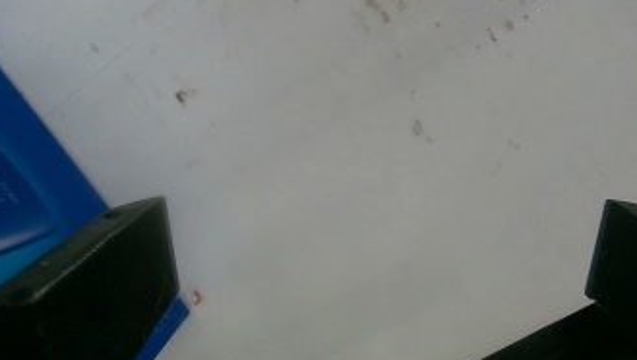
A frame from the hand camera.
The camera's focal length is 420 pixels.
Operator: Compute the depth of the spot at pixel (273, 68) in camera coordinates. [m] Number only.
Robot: 0.251
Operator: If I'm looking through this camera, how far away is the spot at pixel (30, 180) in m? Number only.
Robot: 0.237
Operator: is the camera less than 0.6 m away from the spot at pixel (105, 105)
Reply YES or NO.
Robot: YES.
